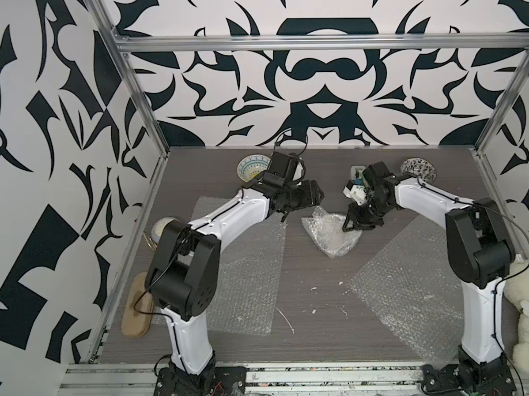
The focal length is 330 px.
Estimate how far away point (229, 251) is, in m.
0.97
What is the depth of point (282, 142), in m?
1.26
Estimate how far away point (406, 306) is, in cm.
86.4
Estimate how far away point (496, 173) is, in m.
1.20
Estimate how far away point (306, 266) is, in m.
0.93
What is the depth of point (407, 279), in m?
0.91
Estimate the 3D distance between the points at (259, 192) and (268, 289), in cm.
34.6
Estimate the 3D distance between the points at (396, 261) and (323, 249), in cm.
21.1
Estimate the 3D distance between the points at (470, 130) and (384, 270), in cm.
64.5
